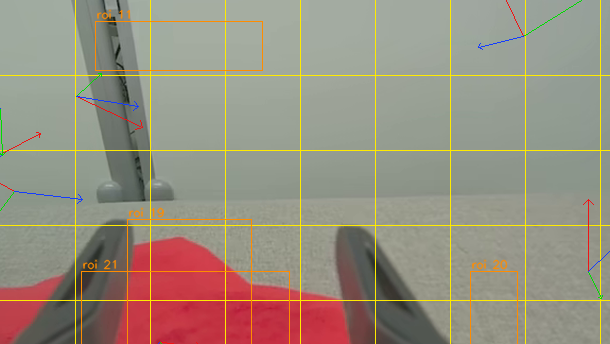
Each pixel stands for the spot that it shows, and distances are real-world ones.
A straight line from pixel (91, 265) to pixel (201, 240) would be 27.6cm long.
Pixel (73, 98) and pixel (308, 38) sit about 30.9cm from each other.
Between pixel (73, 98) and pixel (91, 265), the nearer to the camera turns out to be pixel (91, 265).
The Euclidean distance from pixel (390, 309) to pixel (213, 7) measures 58.0cm.
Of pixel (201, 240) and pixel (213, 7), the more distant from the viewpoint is pixel (213, 7).
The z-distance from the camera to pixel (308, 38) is 63.1cm.
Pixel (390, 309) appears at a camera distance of 8.8cm.
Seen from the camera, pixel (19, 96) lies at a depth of 64.6cm.
